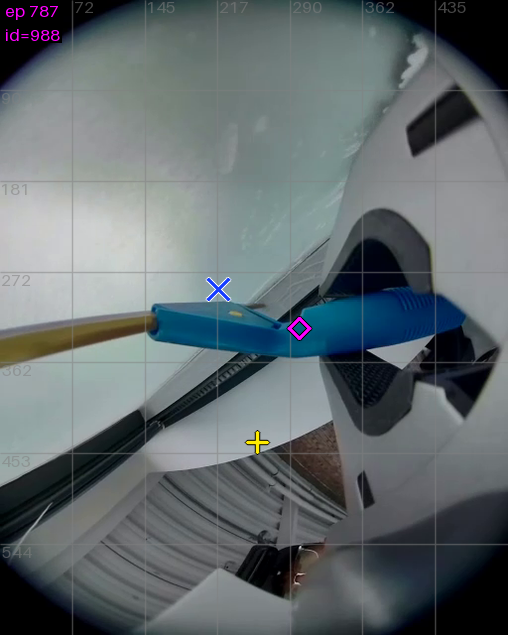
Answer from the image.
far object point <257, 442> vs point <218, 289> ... point <257, 442>
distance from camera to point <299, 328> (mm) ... 72
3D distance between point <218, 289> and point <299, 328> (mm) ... 240
